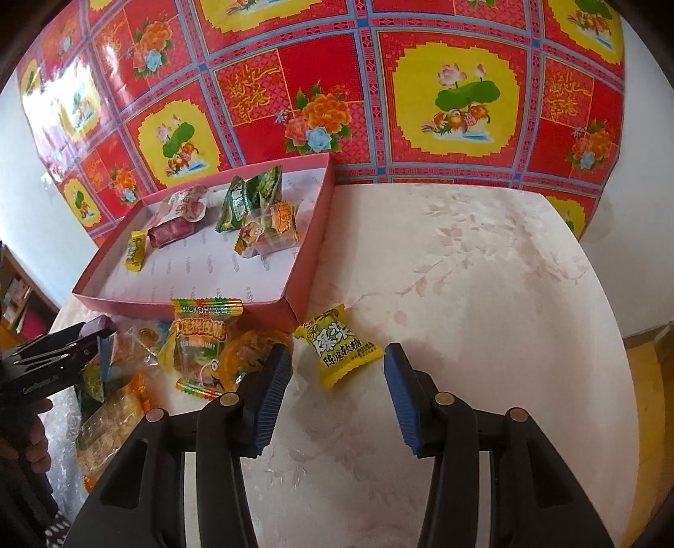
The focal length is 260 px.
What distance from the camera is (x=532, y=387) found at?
0.314ft

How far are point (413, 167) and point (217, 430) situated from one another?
0.253m

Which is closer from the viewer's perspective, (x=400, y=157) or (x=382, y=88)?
(x=382, y=88)

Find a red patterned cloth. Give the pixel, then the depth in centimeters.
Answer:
(379,106), 18.3 centimeters

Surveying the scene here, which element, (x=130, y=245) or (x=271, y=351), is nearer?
(x=271, y=351)

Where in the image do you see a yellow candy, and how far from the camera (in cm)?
[339, 348], 12.5 cm

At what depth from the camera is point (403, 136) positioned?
0.666 feet

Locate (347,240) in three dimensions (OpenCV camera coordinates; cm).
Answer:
(0.8, -3.1, 19.1)

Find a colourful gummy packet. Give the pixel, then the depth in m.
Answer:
(200,342), 0.119 m

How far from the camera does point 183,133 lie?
0.212 metres

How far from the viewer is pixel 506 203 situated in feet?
0.622

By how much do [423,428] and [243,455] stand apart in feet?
0.181

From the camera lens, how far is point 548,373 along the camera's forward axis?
0.316 ft

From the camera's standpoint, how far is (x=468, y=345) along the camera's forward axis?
12.1cm

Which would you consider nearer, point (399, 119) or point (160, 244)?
point (399, 119)

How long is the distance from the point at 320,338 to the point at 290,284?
0.031m

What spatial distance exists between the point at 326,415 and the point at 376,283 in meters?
0.084

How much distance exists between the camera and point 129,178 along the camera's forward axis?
10.00 inches

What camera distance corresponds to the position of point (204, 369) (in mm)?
118

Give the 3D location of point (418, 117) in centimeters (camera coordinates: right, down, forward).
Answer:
(7.1, -14.4, 18.5)
